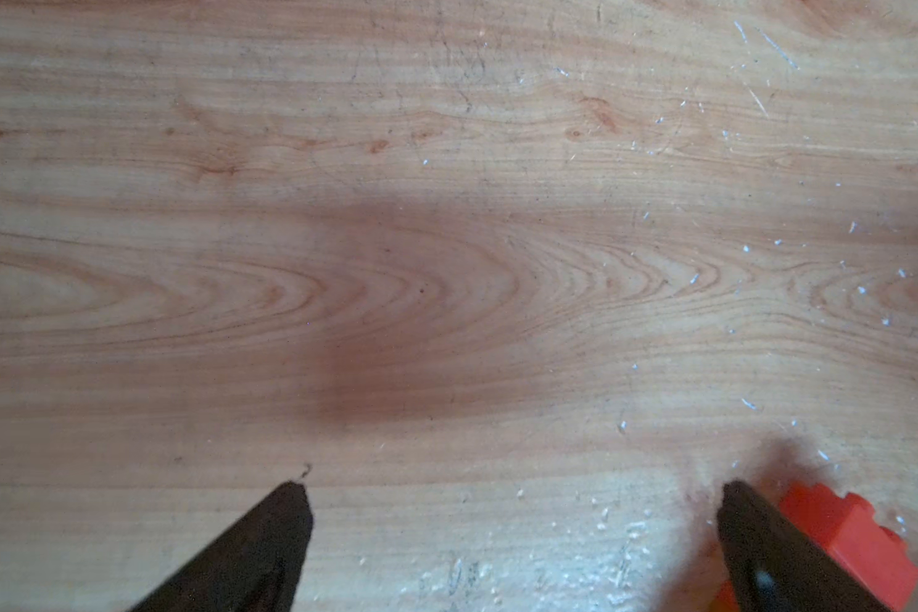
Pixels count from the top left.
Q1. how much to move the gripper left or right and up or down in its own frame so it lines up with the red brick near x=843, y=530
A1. 4.8 in to the right, then 2.4 in down.

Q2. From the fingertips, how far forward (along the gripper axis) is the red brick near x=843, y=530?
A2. 1.3 in.

